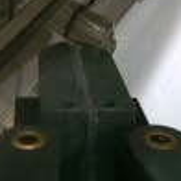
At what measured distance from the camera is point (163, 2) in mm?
196

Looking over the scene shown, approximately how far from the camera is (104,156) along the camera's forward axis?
0.080m

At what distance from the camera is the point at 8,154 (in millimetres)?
67

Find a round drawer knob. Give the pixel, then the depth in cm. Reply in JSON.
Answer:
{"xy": [87, 24], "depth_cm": 11.0}

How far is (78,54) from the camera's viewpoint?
0.099 metres

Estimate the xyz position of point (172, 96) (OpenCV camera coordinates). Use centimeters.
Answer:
(3.2, 0.2, 17.0)

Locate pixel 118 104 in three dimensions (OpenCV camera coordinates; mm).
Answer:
(5, 3, 81)

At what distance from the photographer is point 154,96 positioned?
0.167 m

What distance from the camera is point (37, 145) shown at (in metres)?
0.070

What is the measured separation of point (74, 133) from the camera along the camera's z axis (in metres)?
0.079

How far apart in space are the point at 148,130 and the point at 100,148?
0.010 metres

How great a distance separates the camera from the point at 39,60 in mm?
96
